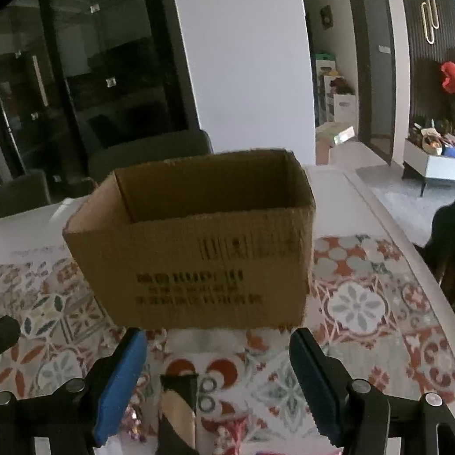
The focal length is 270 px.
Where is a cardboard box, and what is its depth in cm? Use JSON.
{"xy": [205, 242], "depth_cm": 21.5}
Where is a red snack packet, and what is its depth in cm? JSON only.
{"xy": [229, 429], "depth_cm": 19.6}
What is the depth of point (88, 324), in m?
0.332
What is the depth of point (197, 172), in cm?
32.2
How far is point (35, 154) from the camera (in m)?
1.494
